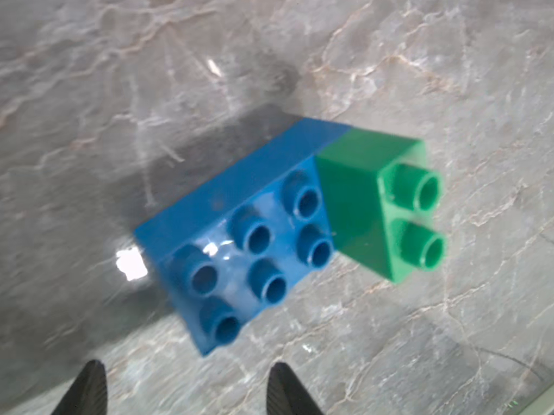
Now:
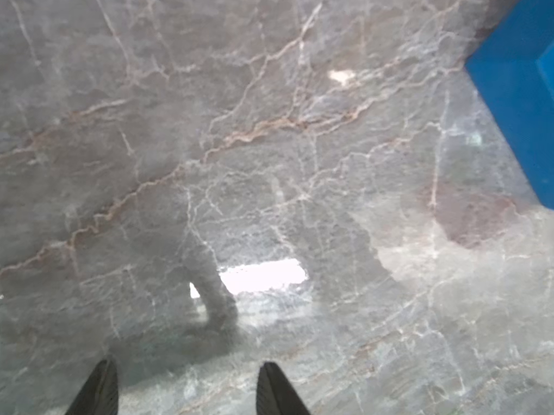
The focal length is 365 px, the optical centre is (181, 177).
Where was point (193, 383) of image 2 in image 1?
out of view
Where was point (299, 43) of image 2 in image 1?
out of view
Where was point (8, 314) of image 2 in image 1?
out of view
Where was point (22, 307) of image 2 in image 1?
out of view
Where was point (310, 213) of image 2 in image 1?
out of view
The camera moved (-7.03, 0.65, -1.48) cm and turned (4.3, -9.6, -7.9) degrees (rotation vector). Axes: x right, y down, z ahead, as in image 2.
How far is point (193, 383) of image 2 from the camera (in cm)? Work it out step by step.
Match in image 1: out of view, so can't triangulate
Depth ≈ 10.5 cm
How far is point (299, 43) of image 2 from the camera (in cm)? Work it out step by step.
Match in image 1: out of view, so can't triangulate
Depth ≈ 9.0 cm
